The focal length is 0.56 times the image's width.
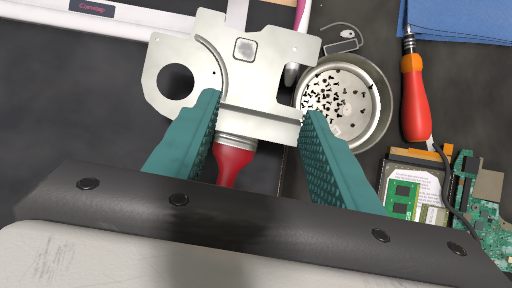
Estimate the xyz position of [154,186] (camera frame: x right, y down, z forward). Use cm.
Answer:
(-2.5, 1.0, 7.0)

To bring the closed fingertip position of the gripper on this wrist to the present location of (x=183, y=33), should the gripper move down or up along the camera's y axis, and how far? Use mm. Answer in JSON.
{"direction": "up", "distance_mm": 78}

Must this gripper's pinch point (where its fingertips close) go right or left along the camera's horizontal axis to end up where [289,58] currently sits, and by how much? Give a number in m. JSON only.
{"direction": "right", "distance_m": 0.019}

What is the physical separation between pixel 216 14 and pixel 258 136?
83 mm

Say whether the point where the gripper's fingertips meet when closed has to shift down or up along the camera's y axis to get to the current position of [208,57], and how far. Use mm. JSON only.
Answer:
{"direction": "up", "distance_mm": 38}

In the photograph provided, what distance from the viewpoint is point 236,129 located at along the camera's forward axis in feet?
0.610

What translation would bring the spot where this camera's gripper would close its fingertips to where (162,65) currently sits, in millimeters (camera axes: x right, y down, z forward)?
(-62, -33, -1)

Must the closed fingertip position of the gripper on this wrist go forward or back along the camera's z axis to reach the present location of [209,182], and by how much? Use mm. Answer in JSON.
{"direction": "forward", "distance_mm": 75}

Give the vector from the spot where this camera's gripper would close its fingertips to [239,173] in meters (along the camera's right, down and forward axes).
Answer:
(-0.018, 0.044, 0.077)

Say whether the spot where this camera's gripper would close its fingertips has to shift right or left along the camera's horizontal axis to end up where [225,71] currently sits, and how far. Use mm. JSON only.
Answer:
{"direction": "left", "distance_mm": 23}

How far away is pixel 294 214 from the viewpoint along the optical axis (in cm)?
7.3

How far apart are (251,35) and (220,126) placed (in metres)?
0.063

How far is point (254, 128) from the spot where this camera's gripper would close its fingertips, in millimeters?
8

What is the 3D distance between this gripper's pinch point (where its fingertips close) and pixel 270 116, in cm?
0.8

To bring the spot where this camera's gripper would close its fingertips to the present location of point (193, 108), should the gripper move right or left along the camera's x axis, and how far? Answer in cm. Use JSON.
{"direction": "left", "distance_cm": 3.4}

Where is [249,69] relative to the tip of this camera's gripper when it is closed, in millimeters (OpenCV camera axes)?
(-7, -31, 4)

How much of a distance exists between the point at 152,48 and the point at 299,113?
0.103m

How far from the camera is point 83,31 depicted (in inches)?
9.61

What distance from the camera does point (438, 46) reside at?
276 mm

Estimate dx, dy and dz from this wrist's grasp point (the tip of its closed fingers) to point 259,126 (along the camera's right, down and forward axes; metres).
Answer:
(-0.001, 0.006, 0.002)
